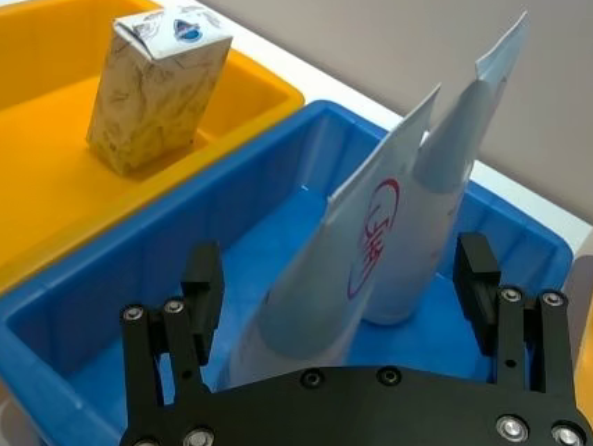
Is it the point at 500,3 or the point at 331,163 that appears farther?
the point at 500,3

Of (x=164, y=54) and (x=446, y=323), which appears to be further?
(x=446, y=323)

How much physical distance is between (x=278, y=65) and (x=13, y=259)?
358 mm

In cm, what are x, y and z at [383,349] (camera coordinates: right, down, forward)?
(4.8, 6.9, 30.2)

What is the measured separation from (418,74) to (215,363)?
322mm

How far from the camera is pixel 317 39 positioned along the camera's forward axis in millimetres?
513

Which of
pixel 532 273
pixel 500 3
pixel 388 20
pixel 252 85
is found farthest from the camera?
pixel 388 20

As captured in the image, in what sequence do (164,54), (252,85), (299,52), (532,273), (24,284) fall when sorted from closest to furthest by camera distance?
(24,284) < (164,54) < (532,273) < (252,85) < (299,52)

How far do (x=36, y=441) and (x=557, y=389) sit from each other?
195 mm

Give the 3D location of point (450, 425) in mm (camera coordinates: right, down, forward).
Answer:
(29, 39, 105)

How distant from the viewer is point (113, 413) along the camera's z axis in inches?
9.23

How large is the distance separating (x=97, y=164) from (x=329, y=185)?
0.146 meters

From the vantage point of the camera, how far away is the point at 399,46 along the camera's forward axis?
0.472 metres

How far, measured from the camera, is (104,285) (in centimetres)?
21.9

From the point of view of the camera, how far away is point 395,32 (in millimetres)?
468

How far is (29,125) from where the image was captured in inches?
13.30

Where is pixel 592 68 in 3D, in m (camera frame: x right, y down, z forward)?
(0.228, -0.119, 0.402)

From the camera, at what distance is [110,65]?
0.281m

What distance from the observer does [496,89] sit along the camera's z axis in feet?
0.647

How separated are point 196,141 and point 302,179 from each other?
0.251 feet

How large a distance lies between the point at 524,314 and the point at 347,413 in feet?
0.210

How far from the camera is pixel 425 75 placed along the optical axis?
0.473 m

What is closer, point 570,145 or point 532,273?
point 532,273
